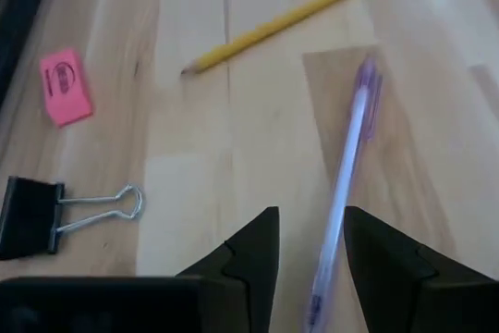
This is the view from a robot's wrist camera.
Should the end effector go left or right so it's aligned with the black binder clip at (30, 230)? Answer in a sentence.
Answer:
The black binder clip at (30, 230) is positioned to the gripper's left.
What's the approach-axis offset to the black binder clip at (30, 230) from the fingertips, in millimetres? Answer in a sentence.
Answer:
The forward offset of the black binder clip at (30, 230) from the gripper's fingertips along the approach axis is 11 mm.
